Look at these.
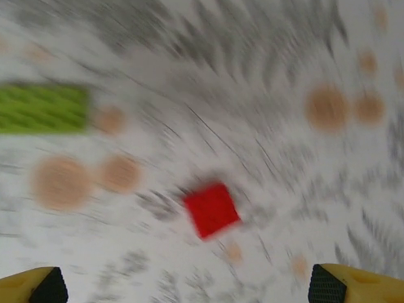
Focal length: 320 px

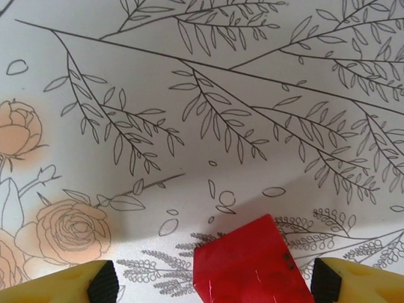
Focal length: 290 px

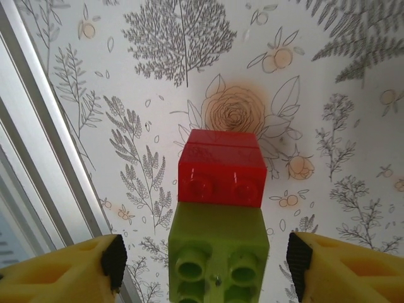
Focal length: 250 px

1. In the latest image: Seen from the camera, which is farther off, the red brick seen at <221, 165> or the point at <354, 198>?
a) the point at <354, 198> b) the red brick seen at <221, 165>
a)
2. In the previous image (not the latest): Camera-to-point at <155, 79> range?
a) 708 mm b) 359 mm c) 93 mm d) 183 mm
c)
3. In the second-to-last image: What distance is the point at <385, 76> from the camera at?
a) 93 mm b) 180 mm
a)
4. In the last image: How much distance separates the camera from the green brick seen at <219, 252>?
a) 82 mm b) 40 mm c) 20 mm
a)
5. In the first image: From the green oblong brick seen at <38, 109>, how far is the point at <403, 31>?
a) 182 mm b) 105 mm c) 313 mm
c)
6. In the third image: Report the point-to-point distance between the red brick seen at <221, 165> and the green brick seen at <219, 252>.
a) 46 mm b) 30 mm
b)
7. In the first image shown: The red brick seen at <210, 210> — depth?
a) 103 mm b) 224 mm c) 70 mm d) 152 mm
b)
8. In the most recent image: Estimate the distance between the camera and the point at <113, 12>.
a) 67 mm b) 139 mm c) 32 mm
b)
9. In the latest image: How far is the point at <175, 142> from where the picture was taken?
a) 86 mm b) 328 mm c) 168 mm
c)
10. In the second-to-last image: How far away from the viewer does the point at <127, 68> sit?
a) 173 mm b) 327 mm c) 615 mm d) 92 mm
d)
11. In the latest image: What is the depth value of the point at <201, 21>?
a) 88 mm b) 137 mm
b)
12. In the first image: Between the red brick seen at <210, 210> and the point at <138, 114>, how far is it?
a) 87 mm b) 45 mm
a)
